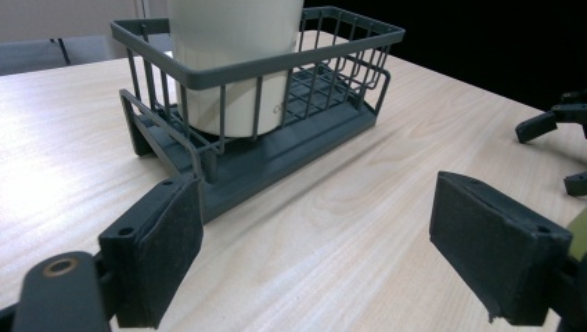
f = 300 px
<question>From this vantage point, how far off is the surface at column 500, row 163?
(1) 57.9 centimeters
(2) 32.0 centimeters</question>
<answer>2</answer>
<question>Could you estimate how far the surface at column 263, row 79 is from the camera?
(1) 33.3 centimeters
(2) 18.0 centimeters
(3) 61.3 centimeters
(4) 9.8 centimeters</question>
<answer>2</answer>
<question>How much is the distance from the surface at column 542, row 134 to the surface at column 237, row 123?
(1) 64.8 centimeters
(2) 113.0 centimeters
(3) 37.1 centimeters</question>
<answer>3</answer>
<question>Is it the surface at column 542, row 134 or the surface at column 206, row 194 that's closer to the camera?
(1) the surface at column 542, row 134
(2) the surface at column 206, row 194</question>
<answer>2</answer>
<question>What's the spatial distance between the surface at column 500, row 163 and the surface at column 206, row 194?
(1) 30.5 centimeters
(2) 16.6 centimeters</question>
<answer>1</answer>
